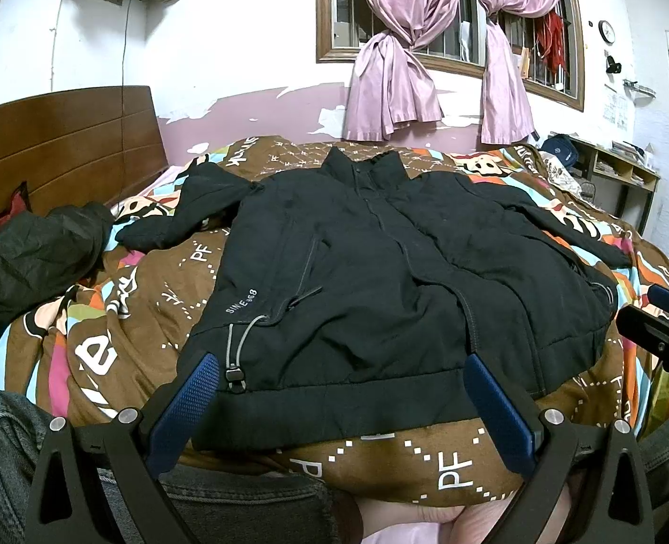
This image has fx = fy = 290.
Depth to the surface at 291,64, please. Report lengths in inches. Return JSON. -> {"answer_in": 43.8}
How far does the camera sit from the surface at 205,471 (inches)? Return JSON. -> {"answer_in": 6.2}
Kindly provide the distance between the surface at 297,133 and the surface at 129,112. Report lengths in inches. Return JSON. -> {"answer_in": 32.3}
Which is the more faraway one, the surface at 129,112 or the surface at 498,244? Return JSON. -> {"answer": "surface at 129,112"}
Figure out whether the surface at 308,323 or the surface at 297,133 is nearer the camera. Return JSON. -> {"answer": "surface at 308,323"}
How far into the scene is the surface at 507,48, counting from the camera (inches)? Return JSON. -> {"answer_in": 39.9}
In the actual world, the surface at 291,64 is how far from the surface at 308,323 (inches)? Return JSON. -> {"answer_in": 54.7}
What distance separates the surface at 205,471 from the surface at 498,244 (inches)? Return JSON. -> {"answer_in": 15.2}
